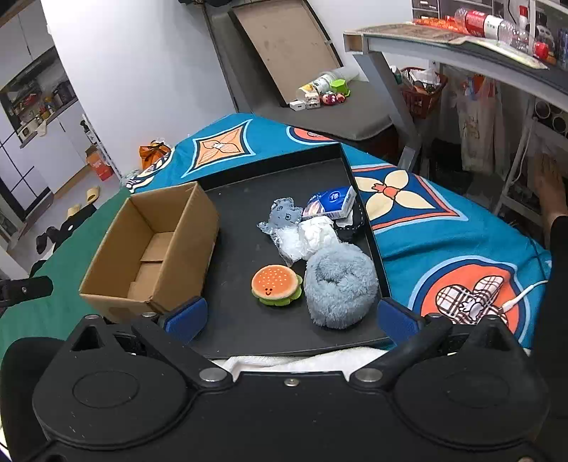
**Question:** Find the depth of the spot at pixel (478, 109).
**Answer:** 0.48 metres

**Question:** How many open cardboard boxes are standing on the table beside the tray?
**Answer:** There is one open cardboard box.

**Question:** If I drew a straight line from the spot at pixel (478, 109) to the spot at pixel (148, 281), how long would it be?
**Answer:** 0.80 metres

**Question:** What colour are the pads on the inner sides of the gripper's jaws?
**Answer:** The pads are blue.

**Question:** Work out how far the black tray @ (248, 199) is from the camera's viewpoint.
**Answer:** 0.46 metres

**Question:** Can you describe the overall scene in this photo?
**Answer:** A robot gripper's dark jaws with blue pads reach over a table covered by a patterned cloth. On the table are an open box and a shallow tray holding several soft-looking items, including plush toys and a small package. Behind it are a chair, a desk with clutter on and under it, and a kitchen area off to the left.

